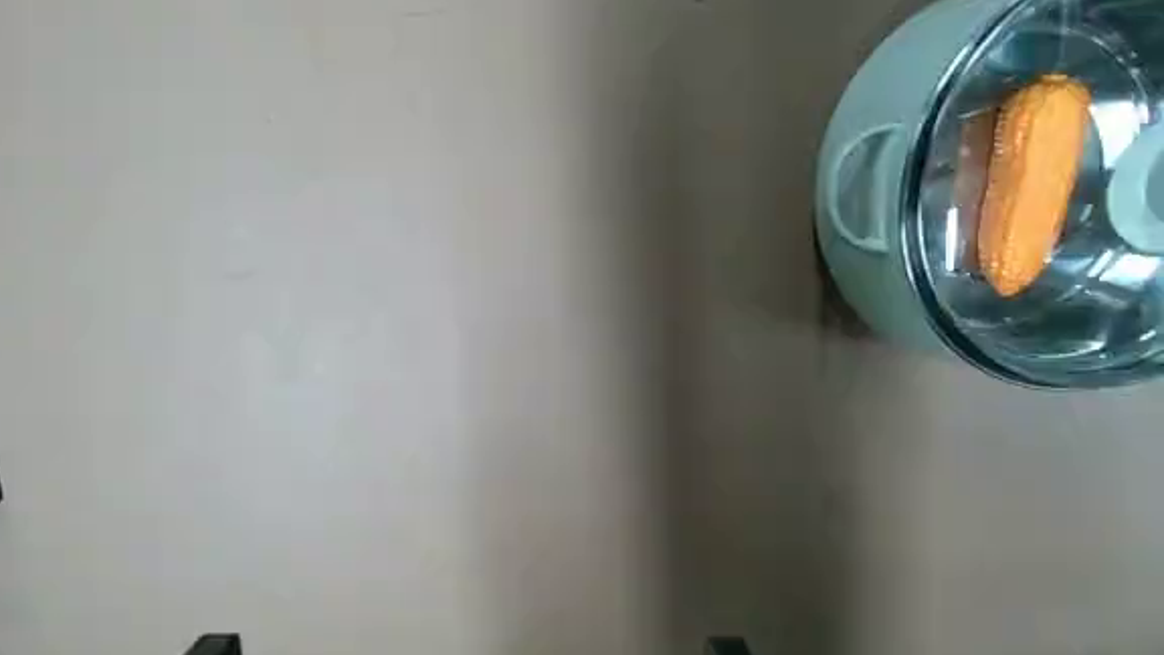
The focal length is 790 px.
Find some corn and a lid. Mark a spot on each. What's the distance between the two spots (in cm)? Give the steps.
Corn: at (1039, 128), depth ≈ 47.8 cm
Lid: at (1080, 326), depth ≈ 48.4 cm
Gap in the image plane ≈ 12.5 cm
Depth gap = 48.4 - 47.8 = 0.6 cm
Total distance = √(gap in the image plane² + depth gap²) = √(12.5² + 0.6²) = 12.5 cm
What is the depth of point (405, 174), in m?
0.542
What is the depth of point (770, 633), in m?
0.660
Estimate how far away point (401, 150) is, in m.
0.537
